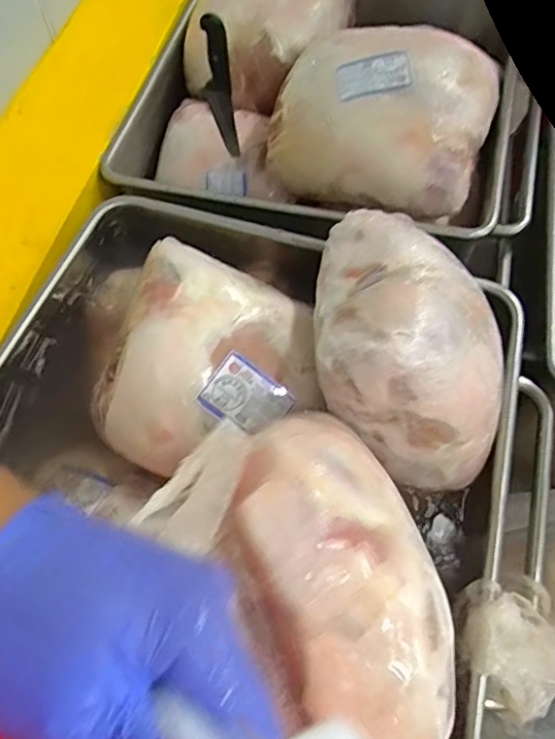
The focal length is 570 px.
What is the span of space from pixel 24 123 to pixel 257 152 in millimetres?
398

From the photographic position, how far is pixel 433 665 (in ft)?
1.587

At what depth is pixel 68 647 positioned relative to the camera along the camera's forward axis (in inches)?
6.75

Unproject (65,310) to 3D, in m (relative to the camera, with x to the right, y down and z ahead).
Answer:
(-0.328, -0.091, 0.887)

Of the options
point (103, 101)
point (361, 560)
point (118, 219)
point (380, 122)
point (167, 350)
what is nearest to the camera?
point (361, 560)

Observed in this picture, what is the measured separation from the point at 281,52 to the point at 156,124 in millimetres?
270

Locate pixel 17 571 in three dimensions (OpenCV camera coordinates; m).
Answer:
(-0.083, 0.064, 0.182)

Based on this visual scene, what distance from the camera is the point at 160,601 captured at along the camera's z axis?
0.591 feet

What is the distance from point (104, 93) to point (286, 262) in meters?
0.470

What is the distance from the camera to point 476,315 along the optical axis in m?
0.677

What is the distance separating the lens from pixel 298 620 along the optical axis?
0.463 metres

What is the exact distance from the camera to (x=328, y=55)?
92.5 cm

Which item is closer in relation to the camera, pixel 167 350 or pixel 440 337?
pixel 440 337

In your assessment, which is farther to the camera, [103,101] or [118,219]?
[103,101]

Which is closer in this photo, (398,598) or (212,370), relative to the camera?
(398,598)

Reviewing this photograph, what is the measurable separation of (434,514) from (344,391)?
0.248 m

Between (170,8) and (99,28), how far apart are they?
0.220 m

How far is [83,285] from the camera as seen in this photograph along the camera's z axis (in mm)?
907

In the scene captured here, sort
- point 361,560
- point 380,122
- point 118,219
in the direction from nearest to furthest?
point 361,560
point 380,122
point 118,219

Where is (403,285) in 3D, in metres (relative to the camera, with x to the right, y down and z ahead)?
(0.139, -0.093, 0.632)

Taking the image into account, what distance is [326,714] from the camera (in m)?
0.465

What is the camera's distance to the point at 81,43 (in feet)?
3.419

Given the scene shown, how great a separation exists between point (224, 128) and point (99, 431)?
596 mm
